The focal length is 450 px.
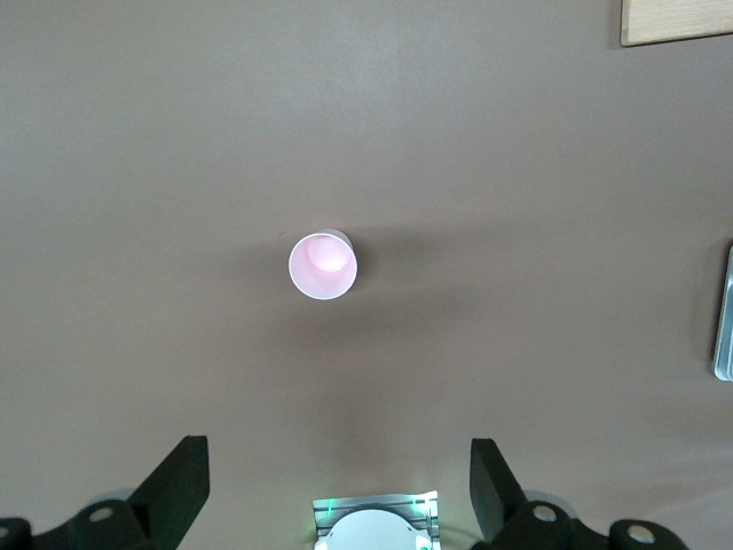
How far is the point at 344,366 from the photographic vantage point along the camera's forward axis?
0.624 metres

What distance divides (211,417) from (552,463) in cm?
51.8

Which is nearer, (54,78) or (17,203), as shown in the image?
(54,78)

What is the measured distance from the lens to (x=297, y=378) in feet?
2.072

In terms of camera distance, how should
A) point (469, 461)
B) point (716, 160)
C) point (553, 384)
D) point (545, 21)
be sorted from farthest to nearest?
point (469, 461)
point (553, 384)
point (716, 160)
point (545, 21)

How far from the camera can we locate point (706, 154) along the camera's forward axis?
53.0 centimetres

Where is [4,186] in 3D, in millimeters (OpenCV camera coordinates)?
(-459, -117, 552)

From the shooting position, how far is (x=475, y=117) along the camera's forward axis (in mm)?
521

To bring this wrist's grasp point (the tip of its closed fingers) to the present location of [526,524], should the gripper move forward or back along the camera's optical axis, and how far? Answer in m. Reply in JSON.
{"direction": "back", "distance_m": 0.064}

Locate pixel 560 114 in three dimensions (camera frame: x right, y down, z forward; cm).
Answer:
(22.4, -19.5, 51.9)

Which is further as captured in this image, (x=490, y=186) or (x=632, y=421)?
(x=632, y=421)

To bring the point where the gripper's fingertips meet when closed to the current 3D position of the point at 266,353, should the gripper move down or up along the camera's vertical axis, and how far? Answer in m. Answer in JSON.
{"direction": "down", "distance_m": 0.041}

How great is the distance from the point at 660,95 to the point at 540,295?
0.271 metres

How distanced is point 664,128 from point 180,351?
68.3 centimetres

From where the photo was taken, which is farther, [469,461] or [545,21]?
[469,461]

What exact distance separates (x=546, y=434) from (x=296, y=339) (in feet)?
1.297

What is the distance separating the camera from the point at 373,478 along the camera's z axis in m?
0.683

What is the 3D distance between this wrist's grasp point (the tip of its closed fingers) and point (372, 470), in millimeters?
564

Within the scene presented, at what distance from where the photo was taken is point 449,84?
1.674ft

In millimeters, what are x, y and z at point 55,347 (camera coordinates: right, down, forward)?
(-444, 96, 620)

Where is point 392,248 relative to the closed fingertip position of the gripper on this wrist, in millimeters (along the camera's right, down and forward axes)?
(39, -103, 408)

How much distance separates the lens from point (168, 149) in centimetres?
53.6

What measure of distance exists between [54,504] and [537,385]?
778mm

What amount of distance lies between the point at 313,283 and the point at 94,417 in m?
0.415

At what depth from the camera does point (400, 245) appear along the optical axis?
571mm

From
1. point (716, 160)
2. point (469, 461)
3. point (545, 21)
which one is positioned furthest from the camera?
point (469, 461)

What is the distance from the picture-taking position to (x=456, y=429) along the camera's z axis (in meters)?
0.654
